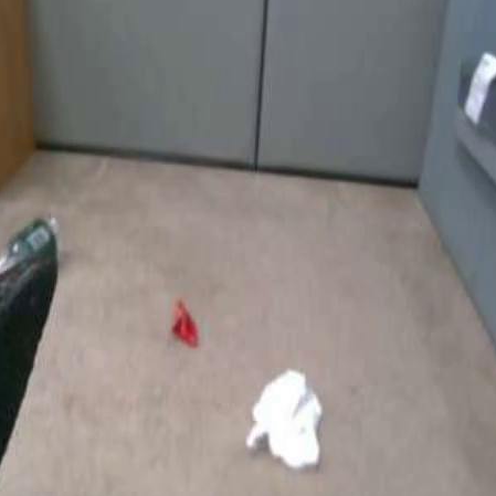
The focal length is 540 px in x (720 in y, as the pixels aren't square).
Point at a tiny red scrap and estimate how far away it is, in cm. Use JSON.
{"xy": [185, 328], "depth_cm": 83.1}
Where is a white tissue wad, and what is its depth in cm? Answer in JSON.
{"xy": [287, 411], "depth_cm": 67.0}
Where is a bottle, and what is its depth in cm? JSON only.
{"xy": [37, 234], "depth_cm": 90.7}
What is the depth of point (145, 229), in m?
1.070
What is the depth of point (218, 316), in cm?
86.9
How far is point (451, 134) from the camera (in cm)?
110.9
